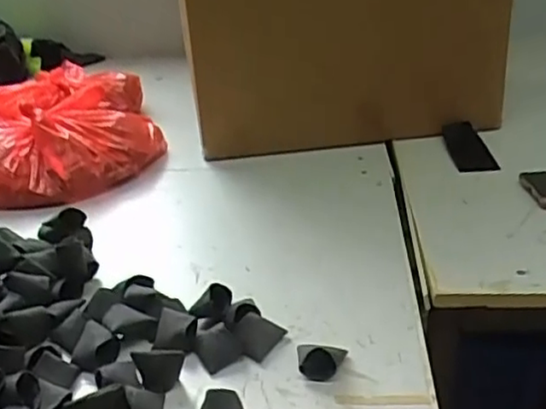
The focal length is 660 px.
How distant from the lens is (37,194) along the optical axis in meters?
0.857

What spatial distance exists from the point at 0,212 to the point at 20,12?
0.749m

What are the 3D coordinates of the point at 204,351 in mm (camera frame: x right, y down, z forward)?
(-62, 133, 594)

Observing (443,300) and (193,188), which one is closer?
(443,300)

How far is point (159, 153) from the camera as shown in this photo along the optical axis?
0.962 meters

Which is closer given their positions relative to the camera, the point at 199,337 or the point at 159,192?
the point at 199,337

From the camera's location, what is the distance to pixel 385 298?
25.81 inches

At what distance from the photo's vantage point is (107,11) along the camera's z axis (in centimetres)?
126.5

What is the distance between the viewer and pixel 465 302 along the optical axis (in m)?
0.657

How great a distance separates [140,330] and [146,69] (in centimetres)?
94.4

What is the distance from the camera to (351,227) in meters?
0.788

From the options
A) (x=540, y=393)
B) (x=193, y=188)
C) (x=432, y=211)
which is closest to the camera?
(x=432, y=211)

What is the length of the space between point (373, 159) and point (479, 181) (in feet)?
0.485

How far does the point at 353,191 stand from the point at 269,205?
11.3cm

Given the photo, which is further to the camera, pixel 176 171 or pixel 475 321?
pixel 176 171

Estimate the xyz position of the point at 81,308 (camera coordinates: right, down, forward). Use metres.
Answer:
(-0.188, 0.103, 0.647)

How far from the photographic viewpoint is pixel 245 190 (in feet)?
2.860

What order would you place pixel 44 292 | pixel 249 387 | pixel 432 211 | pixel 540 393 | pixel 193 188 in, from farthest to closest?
pixel 540 393
pixel 193 188
pixel 432 211
pixel 44 292
pixel 249 387

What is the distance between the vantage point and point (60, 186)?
87.1 cm

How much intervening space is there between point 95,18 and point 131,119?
467 millimetres

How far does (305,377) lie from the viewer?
22.19 inches

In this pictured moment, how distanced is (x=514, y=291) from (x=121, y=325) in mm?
384

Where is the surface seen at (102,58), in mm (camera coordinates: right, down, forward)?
(-379, -326, 1464)
